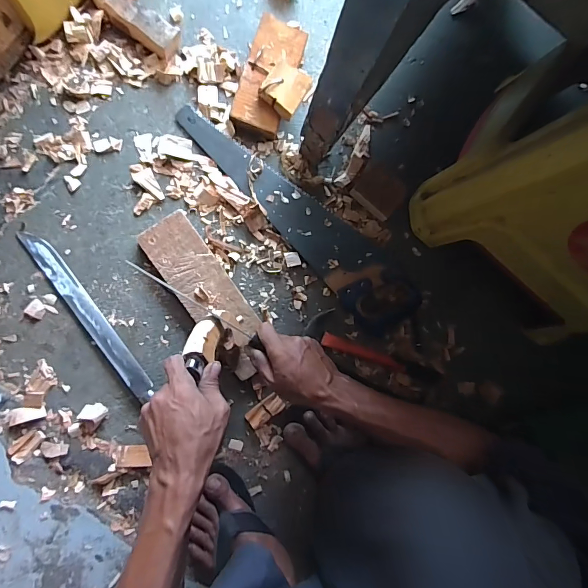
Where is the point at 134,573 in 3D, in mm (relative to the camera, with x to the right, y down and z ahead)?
(-148, 260, 349)

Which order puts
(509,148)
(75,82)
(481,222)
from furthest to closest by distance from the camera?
(75,82), (481,222), (509,148)

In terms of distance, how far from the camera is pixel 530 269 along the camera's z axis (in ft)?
1.713

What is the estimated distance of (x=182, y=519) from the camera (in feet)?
1.193

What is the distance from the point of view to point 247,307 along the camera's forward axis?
1.937 ft

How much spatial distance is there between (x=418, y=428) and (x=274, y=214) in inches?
14.82

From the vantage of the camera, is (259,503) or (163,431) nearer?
(163,431)

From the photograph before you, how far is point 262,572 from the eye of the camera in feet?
1.569

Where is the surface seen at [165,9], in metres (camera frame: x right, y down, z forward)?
(-0.203, -0.447, 0.591)

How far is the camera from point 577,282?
19.22 inches

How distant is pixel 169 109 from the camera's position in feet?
1.957

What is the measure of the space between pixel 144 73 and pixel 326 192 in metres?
0.341

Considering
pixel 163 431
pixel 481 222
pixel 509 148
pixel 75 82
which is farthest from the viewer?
pixel 75 82

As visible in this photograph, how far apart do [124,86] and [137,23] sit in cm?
9.0

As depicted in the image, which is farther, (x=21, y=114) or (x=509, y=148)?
(x=21, y=114)

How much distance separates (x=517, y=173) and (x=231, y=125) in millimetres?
416

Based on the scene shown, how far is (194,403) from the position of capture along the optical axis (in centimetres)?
39.8

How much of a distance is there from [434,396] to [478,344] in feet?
0.393

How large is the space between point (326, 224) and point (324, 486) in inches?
17.08

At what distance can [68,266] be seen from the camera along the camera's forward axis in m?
0.574

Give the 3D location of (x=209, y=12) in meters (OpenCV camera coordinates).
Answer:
(-0.136, -0.455, 0.607)

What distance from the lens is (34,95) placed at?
56.7 centimetres
